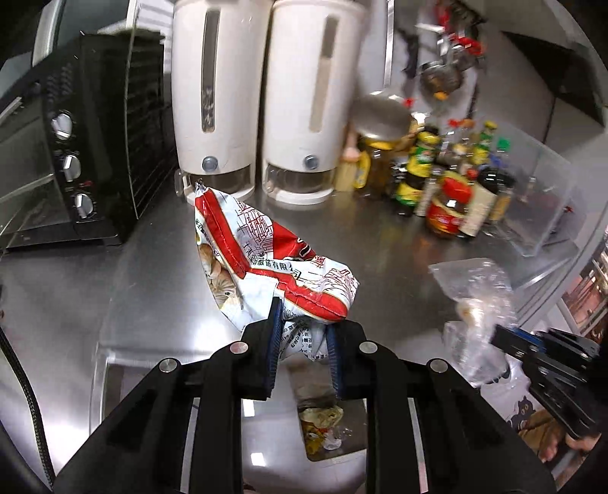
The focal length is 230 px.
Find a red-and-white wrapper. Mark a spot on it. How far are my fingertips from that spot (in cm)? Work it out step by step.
Where the fingertips would meet: pixel (303, 306), depth ≈ 13.1 cm
Red-and-white wrapper: pixel (254, 261), depth ≈ 11.5 cm
Ahead = object depth - fingertip depth = 11.5 - 13.1 = -1.6 cm
Right of the fingertips ≈ -2.5 cm
Down from the fingertips ≈ -2.7 cm
Distance = sqrt(ahead^2 + right^2 + down^2) = sqrt((-1.6)^2 + (-2.5)^2 + (-2.7)^2) = 4.0 cm
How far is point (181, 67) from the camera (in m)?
0.24
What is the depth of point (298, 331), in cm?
9.7
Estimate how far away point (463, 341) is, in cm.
14.9
